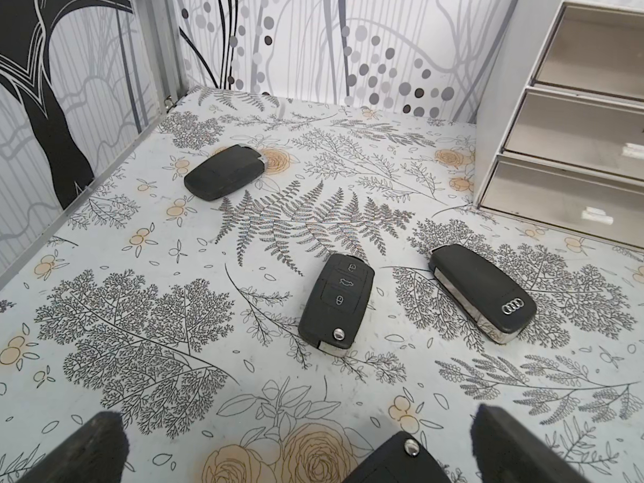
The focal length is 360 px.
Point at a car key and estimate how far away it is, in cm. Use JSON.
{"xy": [335, 309], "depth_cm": 21.6}
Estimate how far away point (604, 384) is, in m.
0.206
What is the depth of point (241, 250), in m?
0.269
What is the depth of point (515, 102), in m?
0.255
